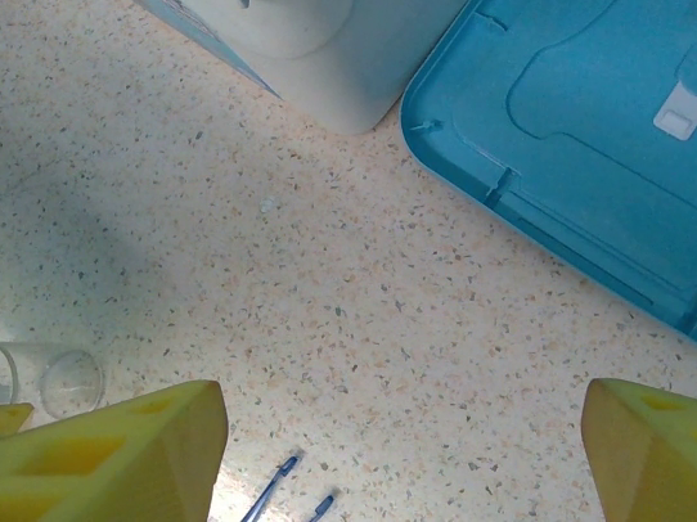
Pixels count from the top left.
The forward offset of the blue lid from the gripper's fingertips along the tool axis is 0.191 meters.
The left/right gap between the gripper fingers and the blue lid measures 0.109 meters right.
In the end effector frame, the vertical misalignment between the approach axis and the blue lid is 0.014 meters up.
